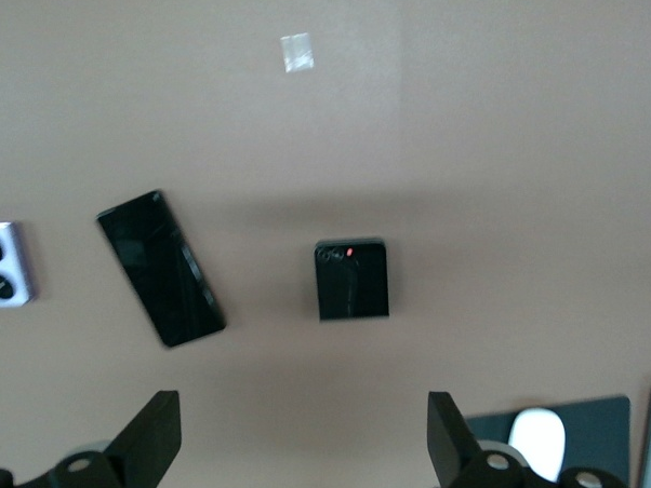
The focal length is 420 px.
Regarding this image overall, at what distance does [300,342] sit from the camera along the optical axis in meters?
0.45

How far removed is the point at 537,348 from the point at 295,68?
38.0 centimetres

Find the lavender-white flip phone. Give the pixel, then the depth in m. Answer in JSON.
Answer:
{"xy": [3, 262], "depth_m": 0.418}

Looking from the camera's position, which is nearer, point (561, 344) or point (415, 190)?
point (415, 190)

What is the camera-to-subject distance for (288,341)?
45.2 centimetres

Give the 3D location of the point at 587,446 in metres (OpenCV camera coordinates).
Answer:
(0.303, 0.234, 0.476)

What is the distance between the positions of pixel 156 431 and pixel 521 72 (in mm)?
396

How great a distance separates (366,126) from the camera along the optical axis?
389 millimetres

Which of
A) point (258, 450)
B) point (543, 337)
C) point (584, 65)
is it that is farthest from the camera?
point (258, 450)

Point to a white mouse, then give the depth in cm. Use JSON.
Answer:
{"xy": [535, 438], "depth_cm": 46.2}

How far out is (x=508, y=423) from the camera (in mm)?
470

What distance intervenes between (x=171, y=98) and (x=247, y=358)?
0.28m

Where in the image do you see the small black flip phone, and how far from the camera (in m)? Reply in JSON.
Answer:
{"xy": [353, 279], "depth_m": 0.416}

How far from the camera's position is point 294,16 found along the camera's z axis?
365 millimetres

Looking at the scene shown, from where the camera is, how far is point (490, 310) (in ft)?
1.43

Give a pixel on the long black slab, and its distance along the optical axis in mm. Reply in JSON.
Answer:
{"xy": [160, 267], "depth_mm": 421}

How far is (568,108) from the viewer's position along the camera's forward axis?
38.0 centimetres

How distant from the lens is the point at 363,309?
0.42m

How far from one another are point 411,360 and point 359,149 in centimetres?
23.2

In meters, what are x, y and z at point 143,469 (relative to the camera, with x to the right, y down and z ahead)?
(-0.053, 0.066, 0.122)
